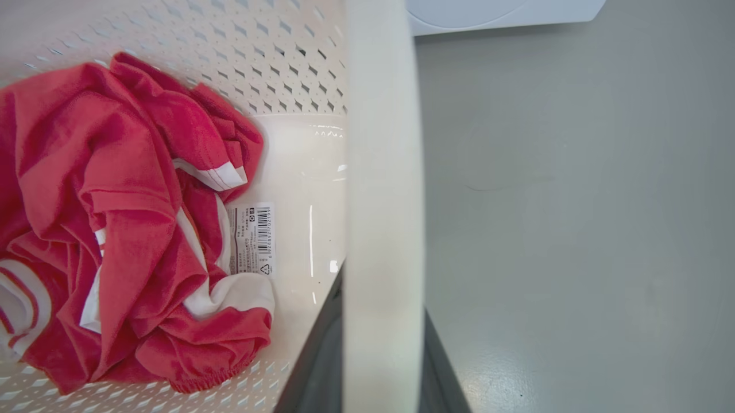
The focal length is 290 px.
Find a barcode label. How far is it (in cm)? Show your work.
Location: (251, 217)
Endpoints: (231, 240), (274, 239)
Span in the image = sqrt((274 - 231)**2 + (240 - 239)**2) = 43 px
Physical span ~ 3.1 cm
Distance from the camera = focal length * physical span / span in the image = 290 * 3.1 / 43 = 20.9 cm
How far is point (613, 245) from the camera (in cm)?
17.8
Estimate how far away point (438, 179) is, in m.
0.20
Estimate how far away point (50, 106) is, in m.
0.14
